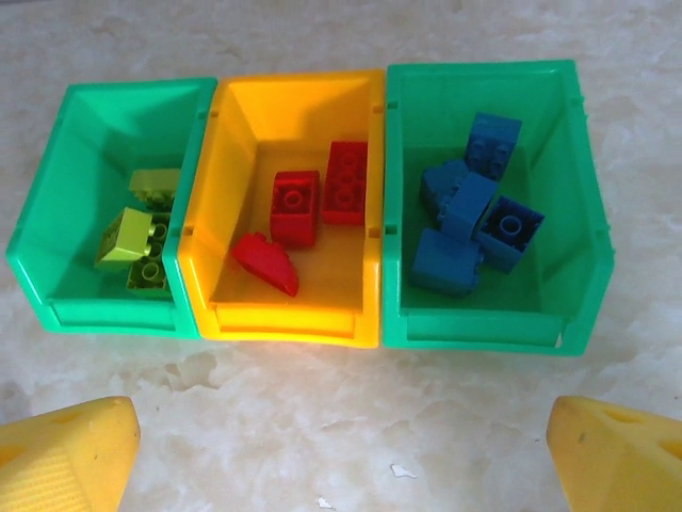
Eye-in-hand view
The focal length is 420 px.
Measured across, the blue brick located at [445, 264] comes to 4 cm.
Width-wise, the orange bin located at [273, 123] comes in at 12 cm.
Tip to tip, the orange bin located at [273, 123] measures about 18 cm.
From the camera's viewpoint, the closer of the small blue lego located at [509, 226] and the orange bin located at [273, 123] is the small blue lego.
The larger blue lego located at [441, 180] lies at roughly 29 cm from the camera.
